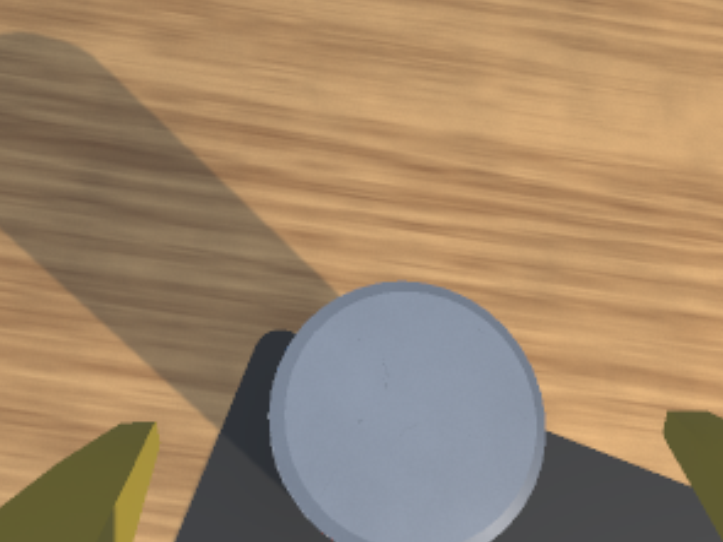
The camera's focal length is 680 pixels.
Depth of the spot at (x=648, y=405) from the viewer? -> 11.9 inches
Find the depth of the spot at (x=596, y=418). -> 11.7 inches
Find out if the can at (x=408, y=423) is farther than 10 inches from the camera
(Y/N) -> N
So is the spot at (x=716, y=153) further from the camera than 30 inches, would you say? (Y/N) -> N
Please tell me the depth of the spot at (x=214, y=72) as seen from the camera. -> 12.7 inches
Distance of the spot at (x=513, y=199) from the lens? -> 12.7 inches
How far is the spot at (x=562, y=167) from me, looking through this camera? -> 13.0 inches
Could you work out the distance between the spot at (x=716, y=153) and the can at (x=408, y=423)? -> 9.8 inches
